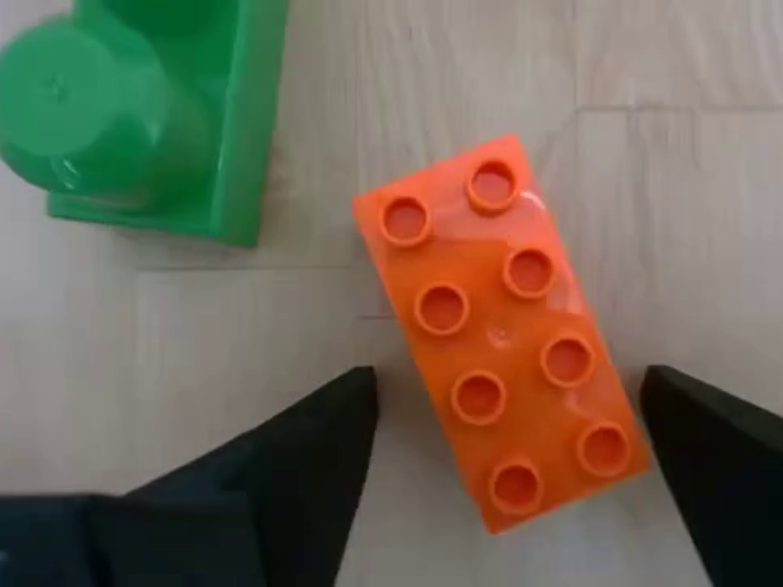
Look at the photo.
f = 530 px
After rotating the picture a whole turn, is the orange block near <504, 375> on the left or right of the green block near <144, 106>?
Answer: right
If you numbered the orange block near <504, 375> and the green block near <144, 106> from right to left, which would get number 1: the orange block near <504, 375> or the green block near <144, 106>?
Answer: the orange block
